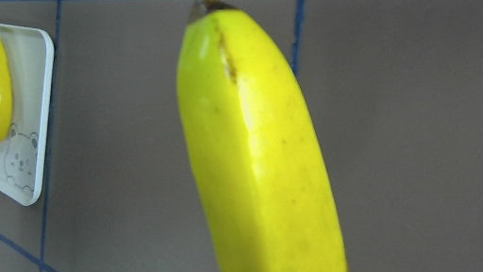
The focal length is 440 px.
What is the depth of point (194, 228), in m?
0.468
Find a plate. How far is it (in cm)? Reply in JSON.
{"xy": [27, 149], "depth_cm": 67.9}
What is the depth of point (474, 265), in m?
0.309
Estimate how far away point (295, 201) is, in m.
0.129
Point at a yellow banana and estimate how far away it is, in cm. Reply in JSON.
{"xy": [259, 178], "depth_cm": 12.7}
